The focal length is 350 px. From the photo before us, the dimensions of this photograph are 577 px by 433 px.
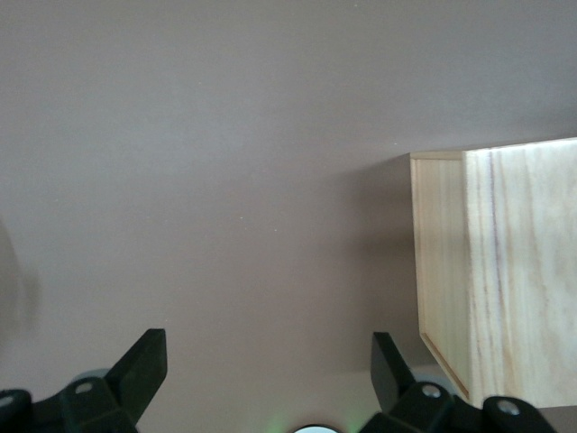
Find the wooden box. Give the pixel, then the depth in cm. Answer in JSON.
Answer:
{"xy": [505, 288], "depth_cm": 42.5}

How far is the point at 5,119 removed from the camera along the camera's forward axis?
2.030ft

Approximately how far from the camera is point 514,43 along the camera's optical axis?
0.576m

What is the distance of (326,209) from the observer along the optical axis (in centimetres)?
63.1

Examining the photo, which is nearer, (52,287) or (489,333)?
(489,333)

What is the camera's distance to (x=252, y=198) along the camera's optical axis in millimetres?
631

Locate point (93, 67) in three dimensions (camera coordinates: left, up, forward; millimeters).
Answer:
(343, 265, 599)

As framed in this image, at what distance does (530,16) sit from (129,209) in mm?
762

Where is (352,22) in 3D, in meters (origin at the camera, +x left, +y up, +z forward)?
(-0.101, 0.330, 0.577)

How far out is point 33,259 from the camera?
2.174 ft

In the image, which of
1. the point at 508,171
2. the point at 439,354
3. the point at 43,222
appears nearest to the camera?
the point at 508,171

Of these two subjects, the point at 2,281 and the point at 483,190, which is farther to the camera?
the point at 2,281

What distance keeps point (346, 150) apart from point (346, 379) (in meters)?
0.443

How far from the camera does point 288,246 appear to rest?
0.645 meters

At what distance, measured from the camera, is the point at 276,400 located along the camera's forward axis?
69.9 centimetres

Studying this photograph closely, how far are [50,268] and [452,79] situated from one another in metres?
0.809

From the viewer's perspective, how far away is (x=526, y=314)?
0.430m

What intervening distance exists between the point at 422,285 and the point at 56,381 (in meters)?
0.749
